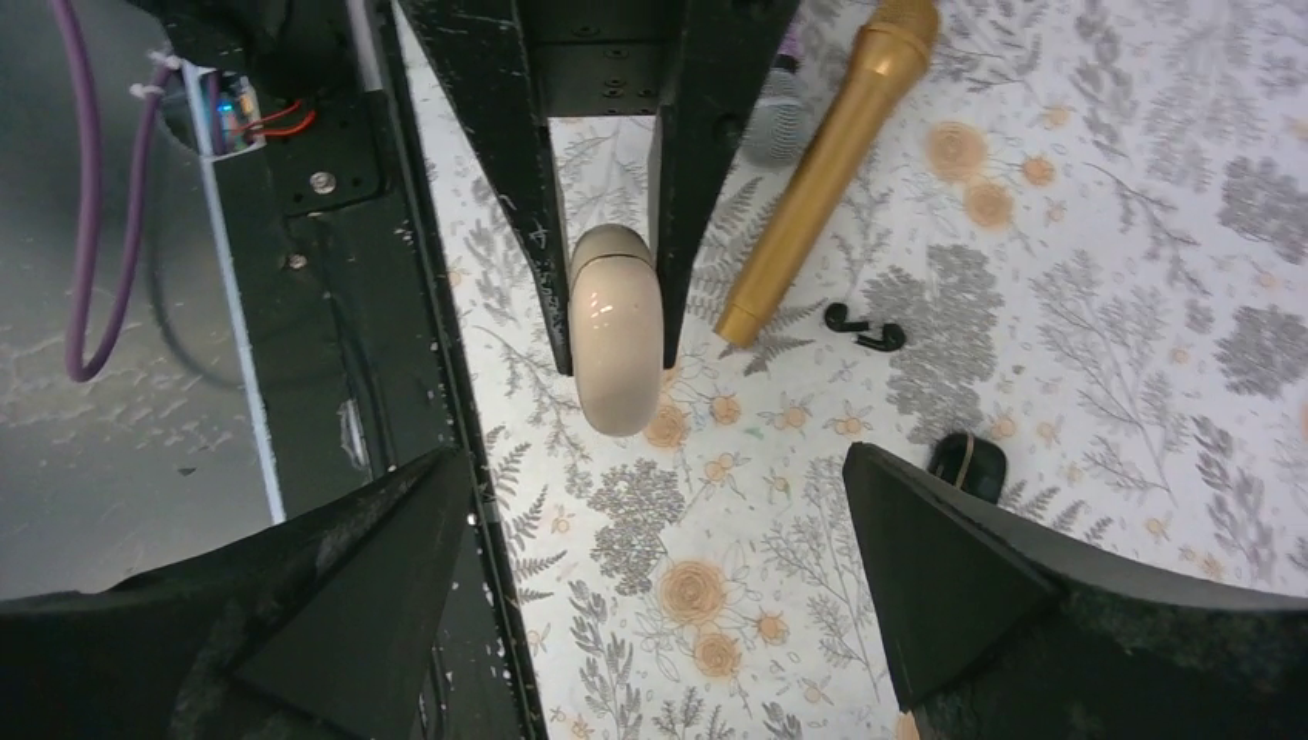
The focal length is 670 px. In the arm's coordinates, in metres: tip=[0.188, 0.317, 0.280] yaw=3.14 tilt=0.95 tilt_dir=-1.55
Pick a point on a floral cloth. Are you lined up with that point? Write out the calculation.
Floral cloth: pixel (1069, 230)
Spot straight below the gripper: (674, 437)
Error right in the image: about 0.253 m
Error up in the image: about 0.129 m
Image right, in the arm's axes = (cos(yaw), sin(yaw)) = (cos(3.14), sin(3.14)) = (-1.000, 0.002)
Image up, in the arm's axes = (-sin(yaw), cos(yaw)) = (-0.002, -1.000)
Move = error right * image right + error up * image up = 0.253 * (-1.000, 0.002) + 0.129 * (-0.002, -1.000) = (-0.253, -0.128) m
New position = tip + move = (0.188, 0.317) + (-0.253, -0.128) = (-0.065, 0.189) m
Distance to move = sqrt((-0.253)^2 + (-0.128)^2) = 0.284 m
Lined up (within 0.02 m)? 0.284 >= 0.02, so no
